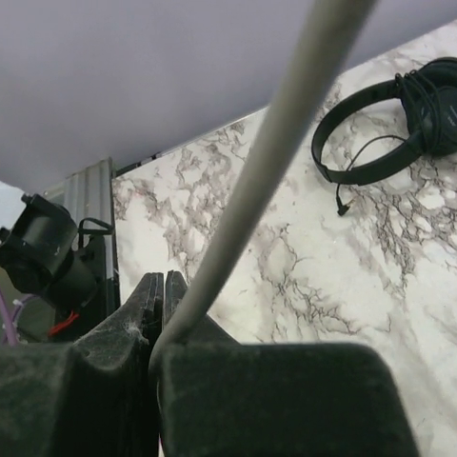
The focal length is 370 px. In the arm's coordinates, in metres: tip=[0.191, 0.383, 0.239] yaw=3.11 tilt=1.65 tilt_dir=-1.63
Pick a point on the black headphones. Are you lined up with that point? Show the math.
Black headphones: at (437, 94)
Where the gripper would land, going straight down: (276, 438)
Error right in the image: about 0.232 m
Error up in the image: about 0.275 m
Image right, in the arm's axes = (cos(yaw), sin(yaw)) = (cos(3.11), sin(3.11)) = (-1.000, 0.032)
Image up, in the arm's axes = (-sin(yaw), cos(yaw)) = (-0.032, -1.000)
Move = error right * image right + error up * image up = 0.232 * (-1.000, 0.032) + 0.275 * (-0.032, -1.000) = (-0.241, -0.268) m
New position = tip + move = (0.191, 0.383) + (-0.241, -0.268) = (-0.050, 0.115) m
Length of the move = sqrt((-0.241)^2 + (-0.268)^2) = 0.360 m
Lined up (within 0.02 m)? 0.360 >= 0.02, so no
